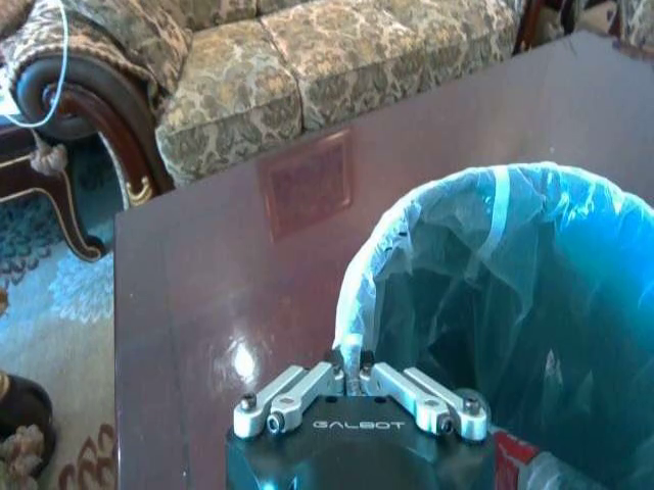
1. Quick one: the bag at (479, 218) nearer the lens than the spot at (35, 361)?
Yes.
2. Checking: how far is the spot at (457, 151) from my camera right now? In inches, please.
I'd say 34.1 inches.
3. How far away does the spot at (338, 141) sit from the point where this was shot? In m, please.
I'd estimate 0.930 metres.
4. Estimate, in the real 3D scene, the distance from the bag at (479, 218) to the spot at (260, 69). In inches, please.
Approximately 45.0 inches.
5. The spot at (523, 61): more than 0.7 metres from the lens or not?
Yes.
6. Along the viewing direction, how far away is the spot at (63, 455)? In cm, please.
100.1 centimetres or so.
